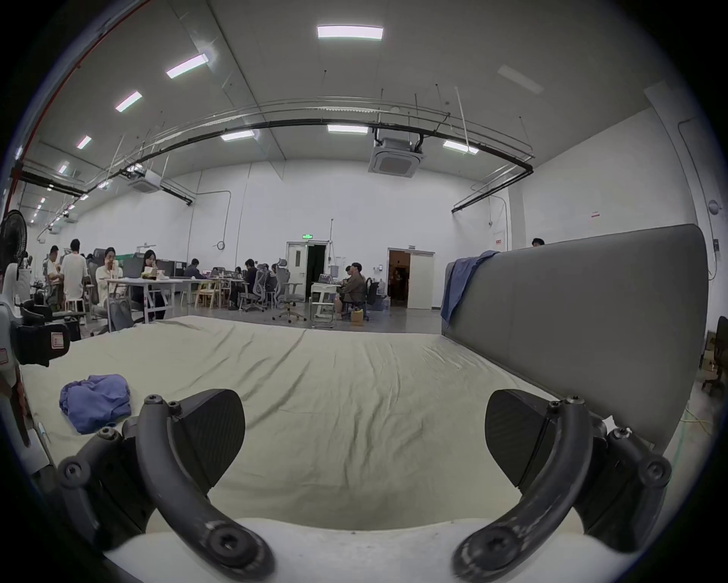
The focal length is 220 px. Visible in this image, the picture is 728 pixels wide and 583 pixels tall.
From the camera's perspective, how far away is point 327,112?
4.12m

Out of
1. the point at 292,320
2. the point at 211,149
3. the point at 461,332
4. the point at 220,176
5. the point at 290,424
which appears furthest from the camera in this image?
the point at 220,176

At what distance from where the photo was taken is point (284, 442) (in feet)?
1.14

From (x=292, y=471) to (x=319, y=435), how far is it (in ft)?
0.39

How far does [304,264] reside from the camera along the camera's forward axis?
23.382 feet

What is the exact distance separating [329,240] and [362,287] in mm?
3304

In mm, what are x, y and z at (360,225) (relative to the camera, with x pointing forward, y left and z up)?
(7167, 106, 2261)

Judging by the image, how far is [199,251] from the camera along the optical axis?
6685mm

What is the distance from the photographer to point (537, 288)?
60.3 cm

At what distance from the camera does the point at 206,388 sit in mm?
473

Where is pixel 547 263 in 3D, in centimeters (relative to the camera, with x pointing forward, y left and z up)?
(55.5, -62.3, 9.7)

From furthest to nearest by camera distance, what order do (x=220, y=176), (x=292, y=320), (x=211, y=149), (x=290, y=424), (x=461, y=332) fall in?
1. (x=220, y=176)
2. (x=211, y=149)
3. (x=292, y=320)
4. (x=461, y=332)
5. (x=290, y=424)

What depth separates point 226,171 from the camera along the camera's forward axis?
659.1 cm

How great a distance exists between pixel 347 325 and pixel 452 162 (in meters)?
6.60

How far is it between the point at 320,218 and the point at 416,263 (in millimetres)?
3690

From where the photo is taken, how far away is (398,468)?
301 millimetres

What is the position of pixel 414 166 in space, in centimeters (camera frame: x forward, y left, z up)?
(388.1, -104.2, 257.2)

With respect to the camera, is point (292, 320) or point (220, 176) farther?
point (220, 176)

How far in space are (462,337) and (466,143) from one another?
3.97 meters

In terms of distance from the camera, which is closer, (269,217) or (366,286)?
(366,286)

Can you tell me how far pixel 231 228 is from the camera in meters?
6.77

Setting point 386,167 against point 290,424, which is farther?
point 386,167

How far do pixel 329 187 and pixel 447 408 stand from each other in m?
7.78
